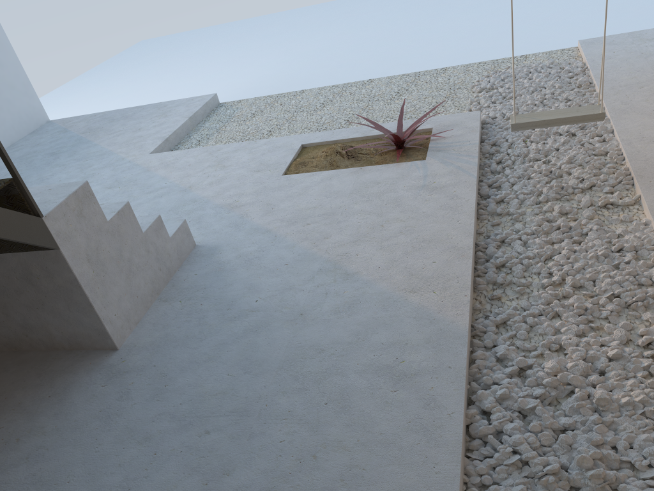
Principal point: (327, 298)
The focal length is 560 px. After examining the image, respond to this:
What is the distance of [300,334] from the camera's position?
251 centimetres

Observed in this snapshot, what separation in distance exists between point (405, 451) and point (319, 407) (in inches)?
15.5

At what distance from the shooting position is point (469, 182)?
3308 millimetres

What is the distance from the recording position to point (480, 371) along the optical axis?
222 centimetres

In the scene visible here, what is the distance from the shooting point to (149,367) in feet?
8.39

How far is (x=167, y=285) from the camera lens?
3115 mm

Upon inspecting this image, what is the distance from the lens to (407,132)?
390cm

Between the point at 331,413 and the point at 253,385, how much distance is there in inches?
15.4

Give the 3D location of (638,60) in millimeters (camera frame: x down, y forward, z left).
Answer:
(-1874, 4437, -2455)

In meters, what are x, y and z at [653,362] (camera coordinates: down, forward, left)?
(0.23, 2.07, -1.20)

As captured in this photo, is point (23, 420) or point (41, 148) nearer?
point (23, 420)

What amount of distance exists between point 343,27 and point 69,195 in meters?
10.3

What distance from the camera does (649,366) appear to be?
6.78 ft

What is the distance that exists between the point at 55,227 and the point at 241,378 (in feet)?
3.30

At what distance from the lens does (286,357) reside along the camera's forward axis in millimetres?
2407

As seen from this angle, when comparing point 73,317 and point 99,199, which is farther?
point 99,199

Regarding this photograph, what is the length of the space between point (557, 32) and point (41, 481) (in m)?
8.44

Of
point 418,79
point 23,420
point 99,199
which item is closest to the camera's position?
point 23,420

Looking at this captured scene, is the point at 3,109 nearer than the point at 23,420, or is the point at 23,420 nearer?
the point at 23,420

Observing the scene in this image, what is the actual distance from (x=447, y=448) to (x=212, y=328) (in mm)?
1308

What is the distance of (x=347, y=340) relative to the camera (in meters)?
2.41

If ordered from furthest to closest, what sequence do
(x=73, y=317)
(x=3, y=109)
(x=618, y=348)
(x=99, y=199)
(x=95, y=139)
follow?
(x=3, y=109) > (x=95, y=139) > (x=99, y=199) > (x=73, y=317) > (x=618, y=348)

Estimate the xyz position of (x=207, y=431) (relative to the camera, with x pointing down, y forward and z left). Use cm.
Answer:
(51, 216, 46)
